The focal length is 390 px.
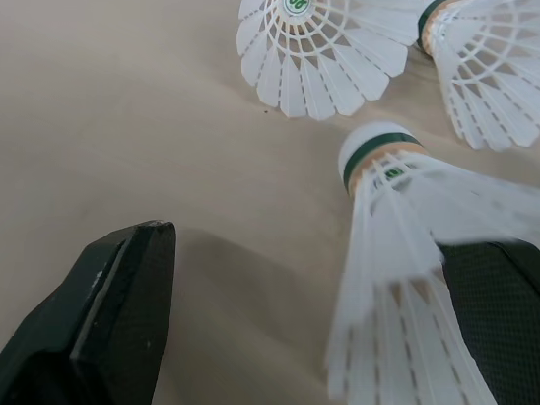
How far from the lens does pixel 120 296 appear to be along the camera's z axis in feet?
0.211

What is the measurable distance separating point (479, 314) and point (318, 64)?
105mm

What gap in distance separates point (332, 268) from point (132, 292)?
5.8 centimetres

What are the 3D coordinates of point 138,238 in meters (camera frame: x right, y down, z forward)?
(-0.026, 0.007, 0.076)

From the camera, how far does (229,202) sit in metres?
0.118

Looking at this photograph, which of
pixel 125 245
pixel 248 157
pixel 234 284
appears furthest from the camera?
pixel 248 157

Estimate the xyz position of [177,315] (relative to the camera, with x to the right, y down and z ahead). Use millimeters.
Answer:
(-22, 27, 93)

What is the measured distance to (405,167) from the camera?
105 millimetres

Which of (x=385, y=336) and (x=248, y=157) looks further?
(x=248, y=157)

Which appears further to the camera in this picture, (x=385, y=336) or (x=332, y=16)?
(x=332, y=16)

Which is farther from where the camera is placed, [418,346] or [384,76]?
[384,76]

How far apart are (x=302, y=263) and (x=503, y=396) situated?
5.3cm

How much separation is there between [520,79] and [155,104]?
136mm

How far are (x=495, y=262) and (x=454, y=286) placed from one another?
1.7 centimetres

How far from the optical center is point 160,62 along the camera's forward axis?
0.160 m

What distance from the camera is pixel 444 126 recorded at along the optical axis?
152 mm

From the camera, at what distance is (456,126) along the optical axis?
14.8cm

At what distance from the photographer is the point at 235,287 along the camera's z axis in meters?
0.100

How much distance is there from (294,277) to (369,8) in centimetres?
10.9

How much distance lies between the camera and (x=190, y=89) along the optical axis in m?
0.154

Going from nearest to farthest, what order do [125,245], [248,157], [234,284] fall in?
1. [125,245]
2. [234,284]
3. [248,157]

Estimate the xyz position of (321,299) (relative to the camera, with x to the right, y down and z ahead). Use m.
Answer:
(0.014, 0.025, 0.102)

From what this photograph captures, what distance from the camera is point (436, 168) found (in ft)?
0.341
